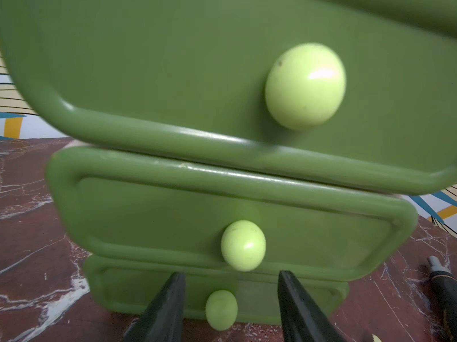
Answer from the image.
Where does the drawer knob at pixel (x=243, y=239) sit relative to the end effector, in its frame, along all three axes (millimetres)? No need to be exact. 6 mm to the right, 19 mm up and 6 mm forward to reach the drawer knob at pixel (x=243, y=239).
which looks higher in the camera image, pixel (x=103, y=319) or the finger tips The finger tips are higher in the camera image.
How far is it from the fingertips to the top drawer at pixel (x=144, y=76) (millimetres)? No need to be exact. I estimate 90 mm.
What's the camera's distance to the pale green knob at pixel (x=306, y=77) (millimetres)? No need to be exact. 54 mm.
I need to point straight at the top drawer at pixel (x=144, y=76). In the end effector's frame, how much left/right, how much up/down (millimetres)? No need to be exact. To center the top drawer at pixel (x=144, y=76) on the tool axis, the gripper moves 29 mm to the left and 85 mm up.
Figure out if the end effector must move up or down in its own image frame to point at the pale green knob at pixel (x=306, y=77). The gripper should go up.
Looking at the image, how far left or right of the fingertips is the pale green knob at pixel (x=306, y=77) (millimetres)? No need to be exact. Something like 21 mm to the right.
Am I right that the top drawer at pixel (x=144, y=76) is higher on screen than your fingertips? Yes.
